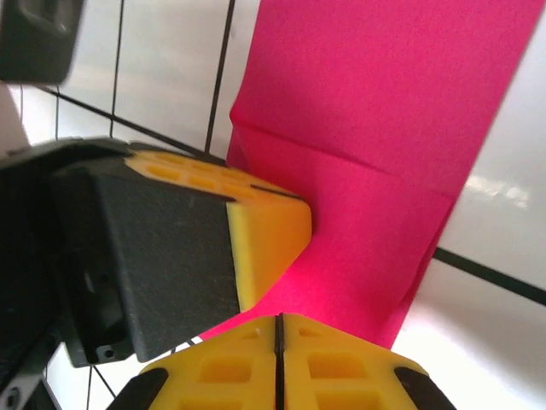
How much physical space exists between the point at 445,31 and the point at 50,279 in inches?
5.09

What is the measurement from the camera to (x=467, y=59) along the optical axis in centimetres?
9.0

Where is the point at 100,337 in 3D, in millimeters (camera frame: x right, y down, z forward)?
(-54, 41, 105)

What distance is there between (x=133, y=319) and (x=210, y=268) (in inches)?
1.04

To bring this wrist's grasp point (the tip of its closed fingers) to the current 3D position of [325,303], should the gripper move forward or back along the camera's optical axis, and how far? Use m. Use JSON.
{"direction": "forward", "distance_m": 0.032}

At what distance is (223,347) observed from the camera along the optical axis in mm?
72

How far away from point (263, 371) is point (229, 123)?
0.113 metres

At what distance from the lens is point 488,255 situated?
91mm

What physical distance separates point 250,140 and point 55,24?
7.5 centimetres

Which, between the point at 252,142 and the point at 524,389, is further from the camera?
the point at 252,142

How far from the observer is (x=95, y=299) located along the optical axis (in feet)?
0.328

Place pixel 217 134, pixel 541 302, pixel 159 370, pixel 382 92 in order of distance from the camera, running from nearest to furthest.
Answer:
pixel 159 370 < pixel 541 302 < pixel 382 92 < pixel 217 134

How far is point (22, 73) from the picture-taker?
0.291 feet

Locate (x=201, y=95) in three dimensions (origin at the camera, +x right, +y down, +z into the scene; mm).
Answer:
(-34, -54, 161)

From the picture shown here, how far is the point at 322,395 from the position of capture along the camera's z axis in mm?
58

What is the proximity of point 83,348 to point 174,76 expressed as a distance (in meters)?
0.133

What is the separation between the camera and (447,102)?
94 millimetres

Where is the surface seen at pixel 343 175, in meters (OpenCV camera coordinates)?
(0.024, -0.011, 0.117)

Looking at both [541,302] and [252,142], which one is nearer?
[541,302]

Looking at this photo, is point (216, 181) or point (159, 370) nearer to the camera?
point (159, 370)

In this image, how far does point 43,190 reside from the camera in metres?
0.088

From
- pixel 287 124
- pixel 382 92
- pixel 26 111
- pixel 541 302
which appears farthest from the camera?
pixel 26 111

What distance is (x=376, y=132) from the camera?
10.8 centimetres

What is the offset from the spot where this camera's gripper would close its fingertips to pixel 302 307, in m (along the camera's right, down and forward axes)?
(0.010, 0.005, 0.039)

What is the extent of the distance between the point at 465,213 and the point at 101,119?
22.9cm

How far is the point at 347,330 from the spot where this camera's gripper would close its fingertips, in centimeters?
3.8

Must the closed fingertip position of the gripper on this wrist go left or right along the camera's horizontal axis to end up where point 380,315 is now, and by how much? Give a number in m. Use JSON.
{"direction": "right", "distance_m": 0.034}
